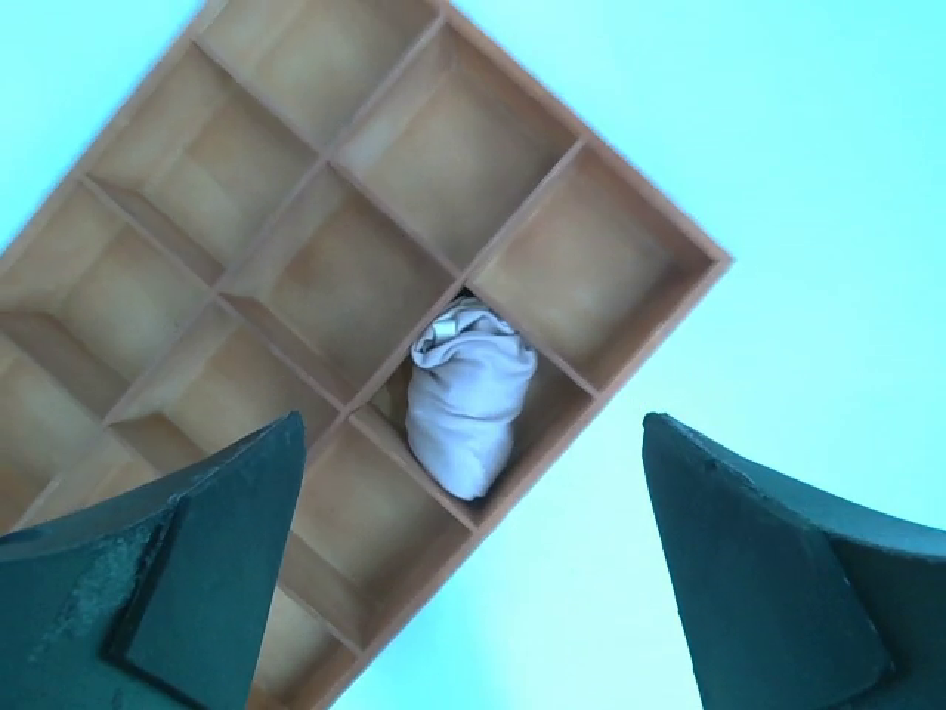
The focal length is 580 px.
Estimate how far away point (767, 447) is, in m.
0.313
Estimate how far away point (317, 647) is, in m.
0.327
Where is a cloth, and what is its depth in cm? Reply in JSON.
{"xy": [475, 366], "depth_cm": 27.2}
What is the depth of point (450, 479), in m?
0.280
